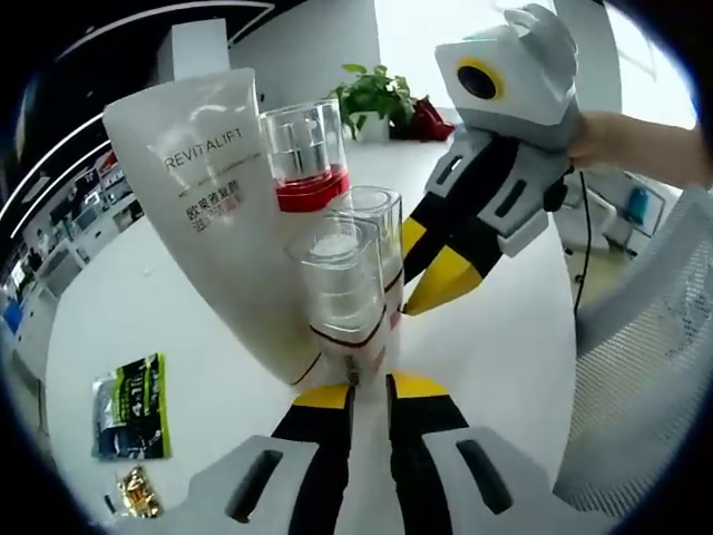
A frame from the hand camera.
> How far from the camera would you say the surface at 222,262 is? No need to be exact.
0.07 m
> How far from the camera would you say the surface at 195,332 is? No need to be exact.
0.20 m
> How far from the camera would you say the surface at 308,85 is? No need to be exact.
2.14 m
> How far from the camera would you say the surface at 357,373 is? No need to be exact.
0.10 m
> How far from the camera would you say the surface at 284,116 is? No need to be exact.
0.08 m
> How far from the camera would you say the surface at 355,138 is? No need to be exact.
0.83 m
> What's the distance from my viewpoint to the surface at 505,337? No need to be exact.
0.17 m
